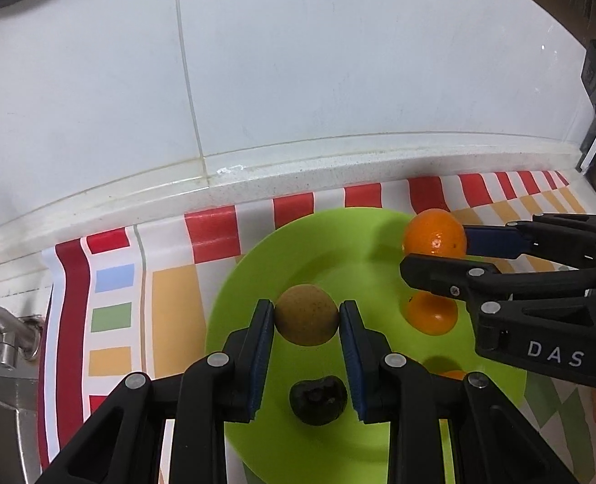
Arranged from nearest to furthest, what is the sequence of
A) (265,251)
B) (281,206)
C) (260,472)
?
(260,472)
(265,251)
(281,206)

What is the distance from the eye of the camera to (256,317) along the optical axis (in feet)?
0.351

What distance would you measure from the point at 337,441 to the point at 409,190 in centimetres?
22.5

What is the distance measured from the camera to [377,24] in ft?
0.481

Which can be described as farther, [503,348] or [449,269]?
[449,269]

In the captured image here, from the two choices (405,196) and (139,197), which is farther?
(405,196)

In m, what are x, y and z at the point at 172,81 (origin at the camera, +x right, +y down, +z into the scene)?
(-0.082, -0.103, 0.146)

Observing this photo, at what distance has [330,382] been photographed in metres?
0.131

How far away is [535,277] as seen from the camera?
2.88 inches

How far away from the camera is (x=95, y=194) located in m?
0.185

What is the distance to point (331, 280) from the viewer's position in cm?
19.5

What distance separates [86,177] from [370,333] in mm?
227

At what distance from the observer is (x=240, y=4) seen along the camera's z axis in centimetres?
11.9

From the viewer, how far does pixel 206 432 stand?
5.1 centimetres

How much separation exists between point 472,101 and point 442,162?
77mm

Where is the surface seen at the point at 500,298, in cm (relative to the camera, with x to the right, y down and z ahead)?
(7.3, 2.1, 8.0)

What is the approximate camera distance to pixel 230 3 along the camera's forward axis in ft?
0.384

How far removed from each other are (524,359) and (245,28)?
0.210 metres

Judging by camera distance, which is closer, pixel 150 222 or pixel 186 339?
pixel 186 339

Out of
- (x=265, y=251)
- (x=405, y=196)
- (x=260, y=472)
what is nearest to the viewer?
(x=260, y=472)

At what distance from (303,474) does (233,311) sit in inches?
4.17

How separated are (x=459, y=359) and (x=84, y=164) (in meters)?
0.310

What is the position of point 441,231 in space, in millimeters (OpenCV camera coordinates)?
(75, -5, 133)
